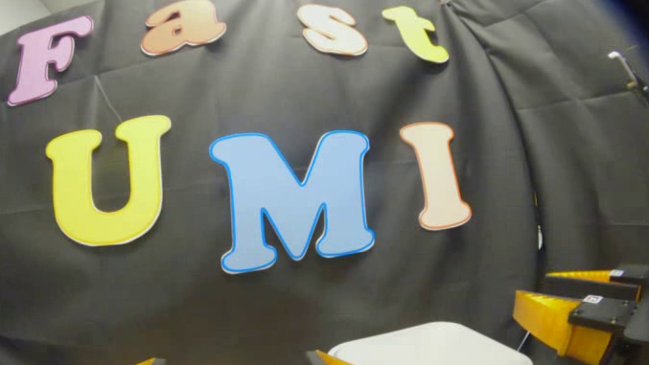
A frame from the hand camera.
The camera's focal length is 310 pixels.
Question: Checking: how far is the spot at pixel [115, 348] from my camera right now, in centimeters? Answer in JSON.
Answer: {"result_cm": 41.6}

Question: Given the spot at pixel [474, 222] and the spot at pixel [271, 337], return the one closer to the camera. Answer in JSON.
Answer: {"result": "spot at pixel [271, 337]"}

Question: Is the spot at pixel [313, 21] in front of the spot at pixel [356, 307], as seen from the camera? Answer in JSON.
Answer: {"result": false}

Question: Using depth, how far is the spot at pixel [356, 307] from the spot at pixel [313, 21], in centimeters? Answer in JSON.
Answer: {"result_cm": 71.1}

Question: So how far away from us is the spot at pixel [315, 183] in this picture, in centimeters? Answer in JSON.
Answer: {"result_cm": 56.6}

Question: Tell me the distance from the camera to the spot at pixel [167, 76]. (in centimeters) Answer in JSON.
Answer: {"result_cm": 53.8}

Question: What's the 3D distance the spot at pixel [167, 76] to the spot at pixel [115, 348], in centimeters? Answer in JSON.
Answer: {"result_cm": 65.4}

